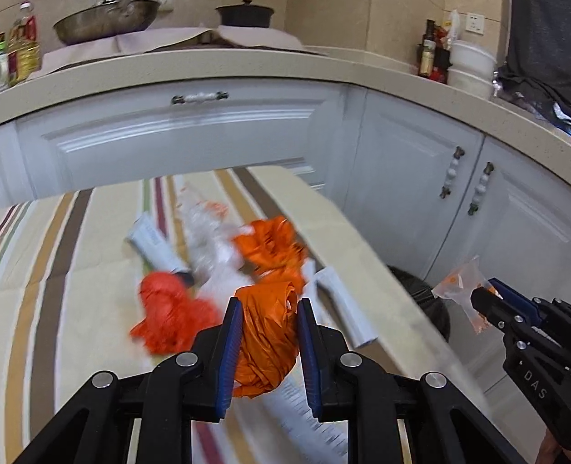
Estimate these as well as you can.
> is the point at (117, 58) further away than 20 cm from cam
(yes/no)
Yes
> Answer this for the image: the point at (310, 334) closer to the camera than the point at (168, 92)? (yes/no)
Yes
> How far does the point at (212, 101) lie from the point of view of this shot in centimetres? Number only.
53.1
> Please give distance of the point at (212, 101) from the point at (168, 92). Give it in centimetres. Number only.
9.9
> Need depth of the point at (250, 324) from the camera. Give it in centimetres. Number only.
11.4
